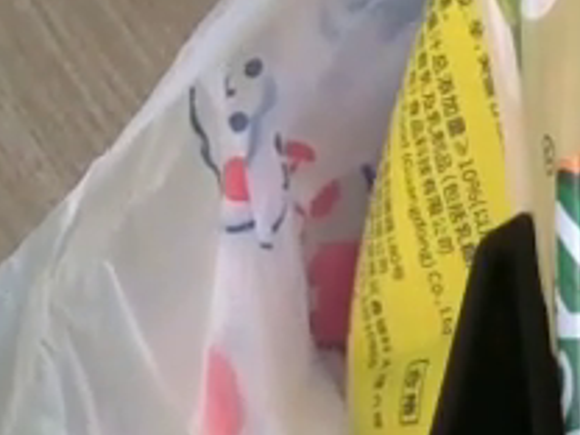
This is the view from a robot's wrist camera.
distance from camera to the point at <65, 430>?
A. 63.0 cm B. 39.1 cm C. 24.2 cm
C

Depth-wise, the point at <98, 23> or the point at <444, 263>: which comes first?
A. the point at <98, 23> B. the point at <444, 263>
B

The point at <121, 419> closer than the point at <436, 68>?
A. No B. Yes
A

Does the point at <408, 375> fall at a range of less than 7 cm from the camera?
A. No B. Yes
A

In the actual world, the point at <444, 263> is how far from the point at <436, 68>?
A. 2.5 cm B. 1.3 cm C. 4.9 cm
A

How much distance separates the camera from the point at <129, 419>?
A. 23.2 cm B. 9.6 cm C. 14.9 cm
A

